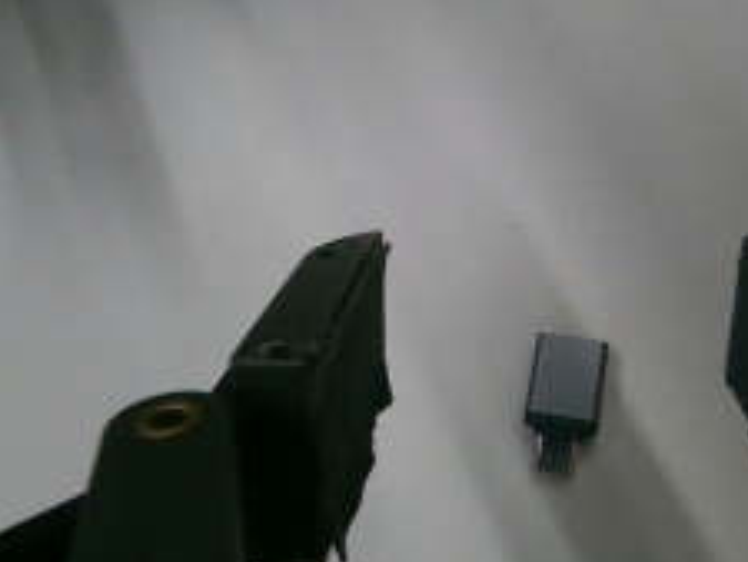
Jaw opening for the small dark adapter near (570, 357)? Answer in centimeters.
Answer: 1.3 cm
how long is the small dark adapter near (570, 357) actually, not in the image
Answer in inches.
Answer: 1.0 in
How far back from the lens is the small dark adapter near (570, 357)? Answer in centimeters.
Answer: 14.3 cm
